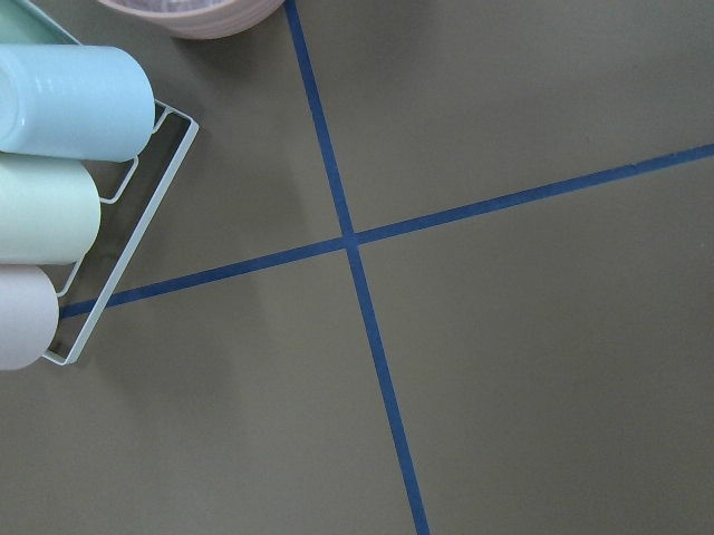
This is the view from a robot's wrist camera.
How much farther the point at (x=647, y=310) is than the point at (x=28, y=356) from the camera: 7.5cm.
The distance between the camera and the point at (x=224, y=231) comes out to 42.3cm.
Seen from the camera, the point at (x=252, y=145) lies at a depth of 42.6cm.
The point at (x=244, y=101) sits 42.9cm from the camera.
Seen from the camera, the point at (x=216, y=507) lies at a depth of 41.1cm.
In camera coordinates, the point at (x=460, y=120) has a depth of 41.8cm.
